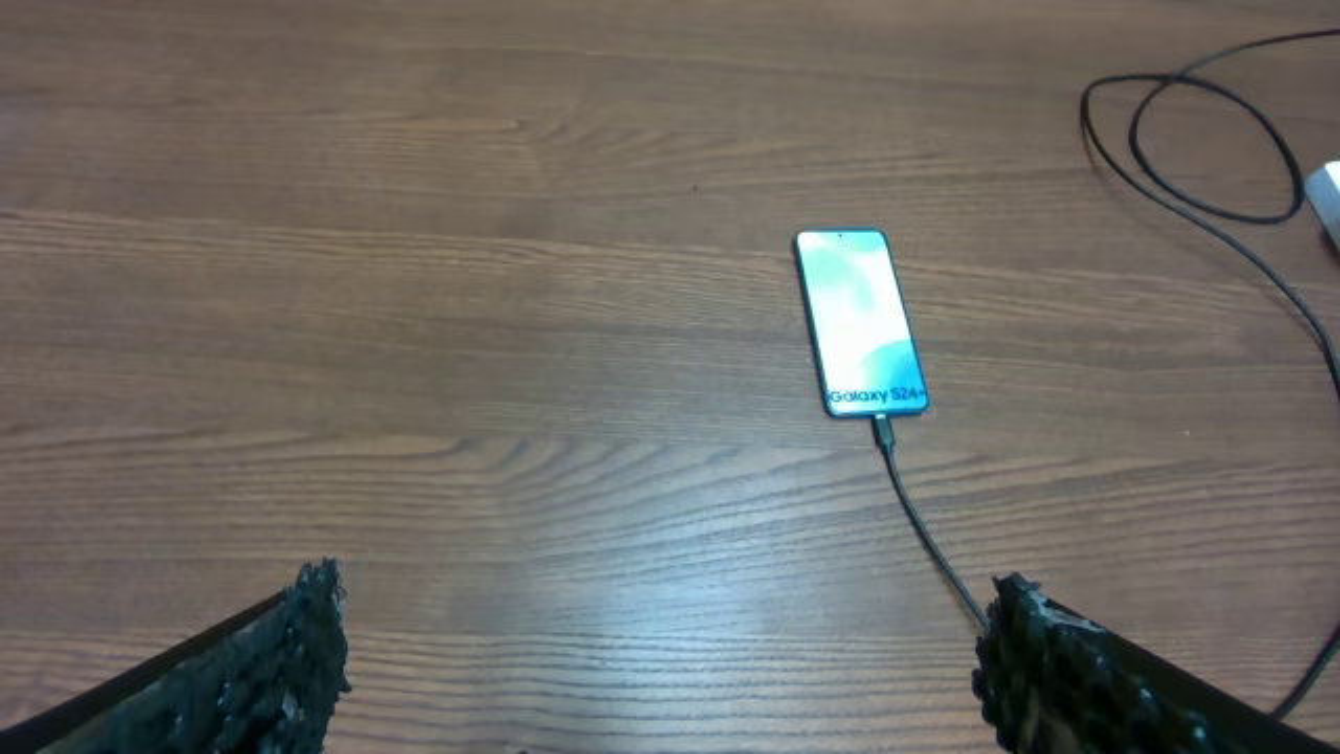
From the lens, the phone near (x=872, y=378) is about 48.9 centimetres away.
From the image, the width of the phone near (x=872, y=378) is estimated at 7.6 centimetres.
